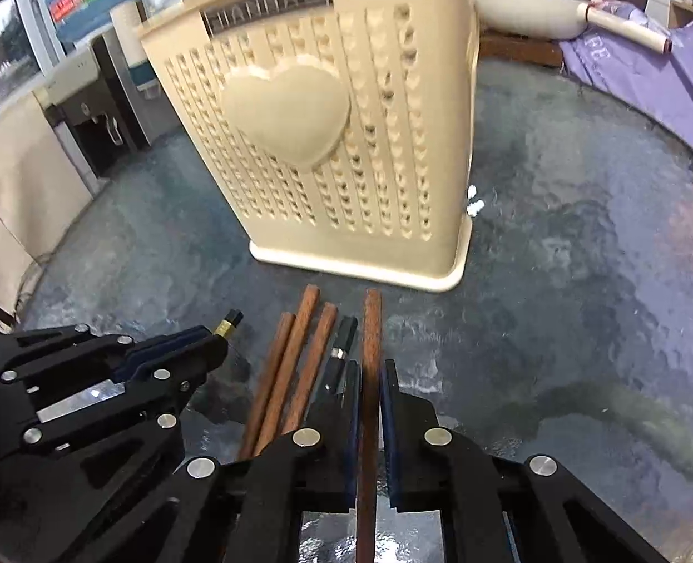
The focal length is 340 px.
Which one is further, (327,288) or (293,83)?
(327,288)

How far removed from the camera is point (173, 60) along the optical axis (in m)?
0.11

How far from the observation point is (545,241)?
0.18m

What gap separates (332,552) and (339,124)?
0.546 feet

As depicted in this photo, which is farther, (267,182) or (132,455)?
(267,182)

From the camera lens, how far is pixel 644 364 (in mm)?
120

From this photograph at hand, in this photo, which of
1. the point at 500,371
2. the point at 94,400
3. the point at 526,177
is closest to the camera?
the point at 500,371

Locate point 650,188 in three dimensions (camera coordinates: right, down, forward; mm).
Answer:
(247, -77, 190)

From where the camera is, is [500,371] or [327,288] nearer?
[500,371]

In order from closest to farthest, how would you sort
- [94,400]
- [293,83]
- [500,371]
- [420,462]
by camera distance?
[420,462] → [293,83] → [500,371] → [94,400]

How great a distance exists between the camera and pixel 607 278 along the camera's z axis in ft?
0.51

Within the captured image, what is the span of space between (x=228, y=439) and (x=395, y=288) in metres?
0.12

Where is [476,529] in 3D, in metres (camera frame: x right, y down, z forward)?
(0.022, 0.044, 0.045)

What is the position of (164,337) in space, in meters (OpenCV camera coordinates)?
(-0.088, 0.027, 0.147)

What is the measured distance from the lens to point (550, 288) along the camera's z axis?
16.1 centimetres

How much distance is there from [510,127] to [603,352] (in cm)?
22.7

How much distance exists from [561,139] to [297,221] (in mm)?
250

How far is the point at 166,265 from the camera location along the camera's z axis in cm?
23.8

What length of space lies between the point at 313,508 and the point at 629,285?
0.647 ft

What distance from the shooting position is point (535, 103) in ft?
0.97

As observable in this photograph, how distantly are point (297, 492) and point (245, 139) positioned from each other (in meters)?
0.14

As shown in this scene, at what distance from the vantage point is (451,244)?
0.503 ft

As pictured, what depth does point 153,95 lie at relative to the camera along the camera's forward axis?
664mm
